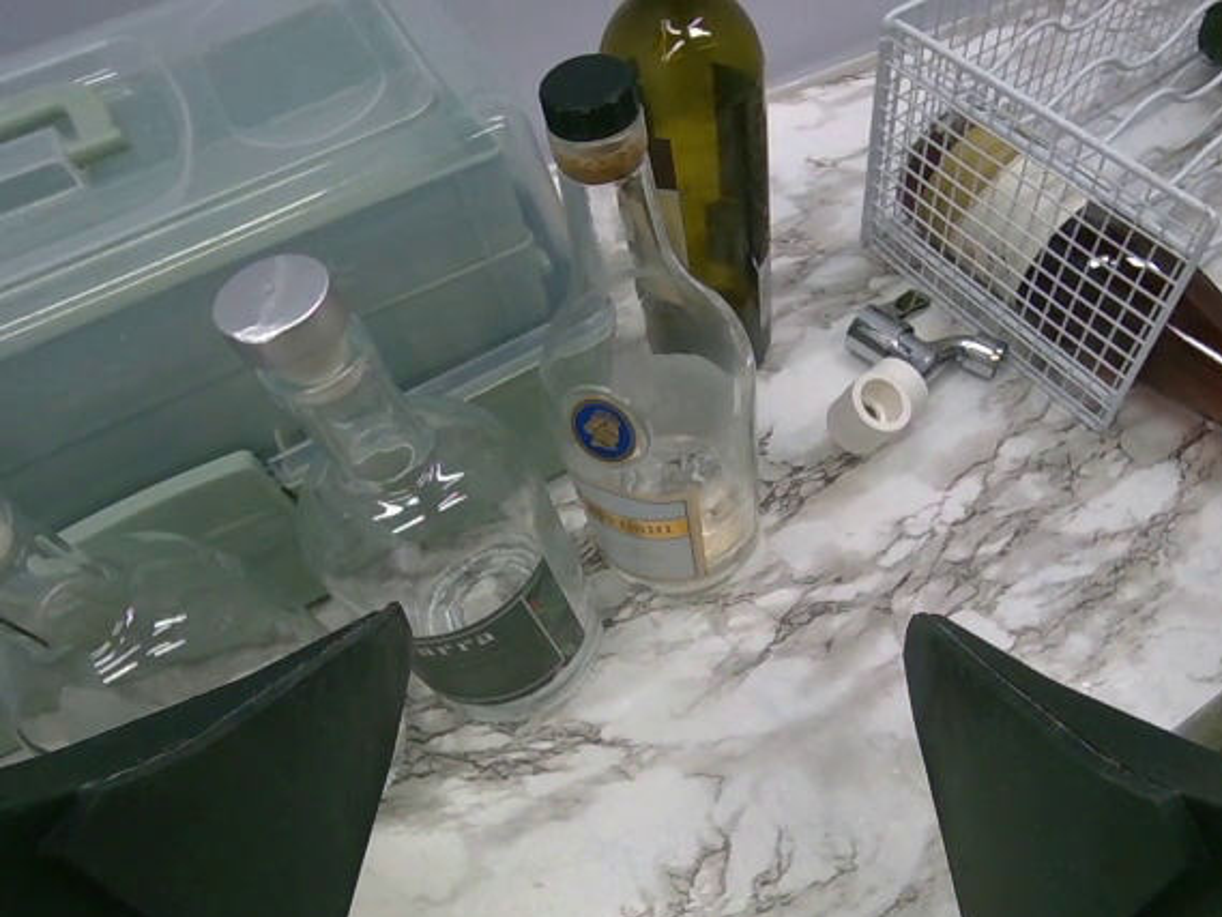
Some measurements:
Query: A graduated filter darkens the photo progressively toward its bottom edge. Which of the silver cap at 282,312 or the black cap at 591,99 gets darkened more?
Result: the silver cap
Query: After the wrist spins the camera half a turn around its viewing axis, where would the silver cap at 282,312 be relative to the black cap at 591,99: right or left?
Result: right
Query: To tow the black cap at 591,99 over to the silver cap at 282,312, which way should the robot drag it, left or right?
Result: left
